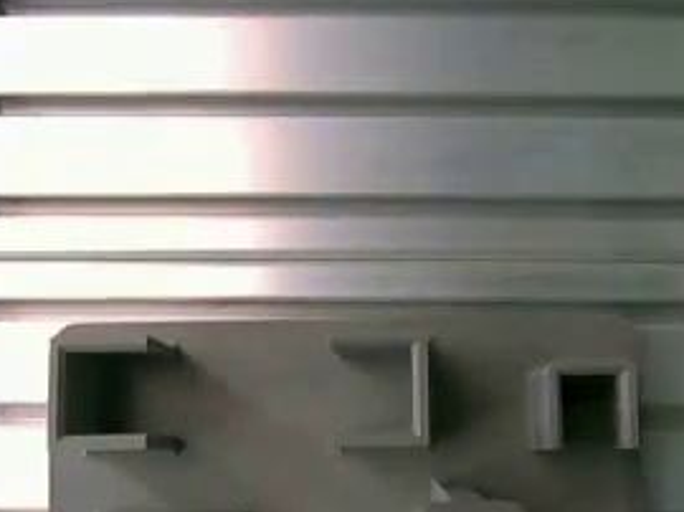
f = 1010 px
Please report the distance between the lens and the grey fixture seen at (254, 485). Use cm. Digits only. 36.6
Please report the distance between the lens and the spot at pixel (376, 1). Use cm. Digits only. 40.3
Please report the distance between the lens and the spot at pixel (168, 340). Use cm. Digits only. 38.0
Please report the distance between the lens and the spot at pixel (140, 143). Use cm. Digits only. 40.1
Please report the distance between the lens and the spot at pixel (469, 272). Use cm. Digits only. 38.0
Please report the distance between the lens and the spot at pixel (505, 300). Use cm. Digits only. 37.7
